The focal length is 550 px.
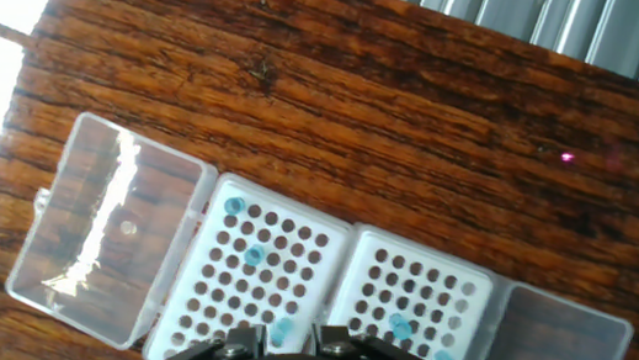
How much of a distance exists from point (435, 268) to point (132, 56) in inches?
9.37

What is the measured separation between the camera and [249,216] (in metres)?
0.317

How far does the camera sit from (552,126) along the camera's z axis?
0.379 metres

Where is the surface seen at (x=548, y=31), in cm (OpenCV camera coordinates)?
(15.2, -9.9, 37.9)

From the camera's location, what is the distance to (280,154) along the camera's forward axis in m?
0.373

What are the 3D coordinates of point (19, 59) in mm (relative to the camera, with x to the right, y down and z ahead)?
(-201, -80, 366)

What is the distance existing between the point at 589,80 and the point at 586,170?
0.060m

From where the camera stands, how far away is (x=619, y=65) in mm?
380

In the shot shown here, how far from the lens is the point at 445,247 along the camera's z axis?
0.377m

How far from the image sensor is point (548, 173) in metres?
0.379

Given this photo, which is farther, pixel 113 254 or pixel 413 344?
pixel 113 254

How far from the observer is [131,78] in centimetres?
36.9

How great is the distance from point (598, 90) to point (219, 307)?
0.284 meters

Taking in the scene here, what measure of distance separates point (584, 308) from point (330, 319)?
16.2cm

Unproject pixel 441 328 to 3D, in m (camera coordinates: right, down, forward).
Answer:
(0.070, 0.085, 0.321)

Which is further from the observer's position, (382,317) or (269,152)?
(269,152)

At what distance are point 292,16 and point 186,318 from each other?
0.672 ft

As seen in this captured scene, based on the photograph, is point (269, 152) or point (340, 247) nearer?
point (340, 247)

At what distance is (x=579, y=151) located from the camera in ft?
1.245

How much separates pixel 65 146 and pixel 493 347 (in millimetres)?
307

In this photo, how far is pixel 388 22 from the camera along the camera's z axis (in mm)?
374
